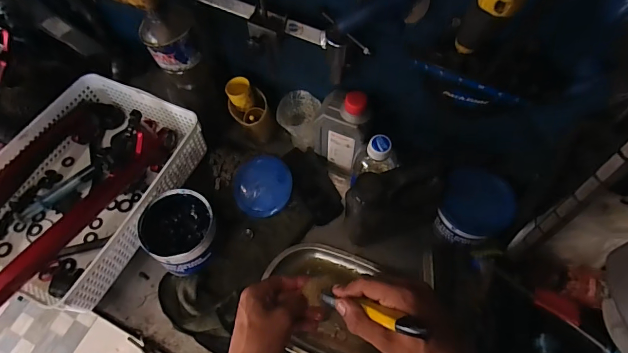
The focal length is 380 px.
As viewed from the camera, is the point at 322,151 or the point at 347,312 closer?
the point at 347,312

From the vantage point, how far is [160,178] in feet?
1.846

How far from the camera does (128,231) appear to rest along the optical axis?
0.536 m

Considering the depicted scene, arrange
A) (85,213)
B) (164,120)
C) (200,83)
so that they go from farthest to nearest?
1. (164,120)
2. (200,83)
3. (85,213)

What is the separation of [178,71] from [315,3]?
0.231m

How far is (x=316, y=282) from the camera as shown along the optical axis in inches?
18.28

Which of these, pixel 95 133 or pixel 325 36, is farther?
pixel 95 133

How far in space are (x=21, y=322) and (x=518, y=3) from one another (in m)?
1.779

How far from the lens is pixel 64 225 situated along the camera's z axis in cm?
51.2

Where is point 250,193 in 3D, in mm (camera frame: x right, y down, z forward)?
(-105, 28, 633)

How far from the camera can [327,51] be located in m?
0.473

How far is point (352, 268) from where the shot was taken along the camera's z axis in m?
0.594

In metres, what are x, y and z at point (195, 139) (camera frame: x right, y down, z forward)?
(-0.188, -0.058, 0.609)

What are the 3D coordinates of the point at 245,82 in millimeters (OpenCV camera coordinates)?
(-109, -150, 613)

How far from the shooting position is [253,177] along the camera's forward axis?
0.635m

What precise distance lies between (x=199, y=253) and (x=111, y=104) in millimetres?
364

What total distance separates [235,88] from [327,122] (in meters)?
0.178

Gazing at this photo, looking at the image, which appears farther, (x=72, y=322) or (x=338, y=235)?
(x=72, y=322)

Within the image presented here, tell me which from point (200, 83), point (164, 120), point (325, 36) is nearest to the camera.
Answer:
point (325, 36)

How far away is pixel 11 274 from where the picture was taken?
0.461 m

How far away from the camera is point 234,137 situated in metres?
0.699

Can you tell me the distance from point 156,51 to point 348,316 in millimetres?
412

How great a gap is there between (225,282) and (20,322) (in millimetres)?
1294
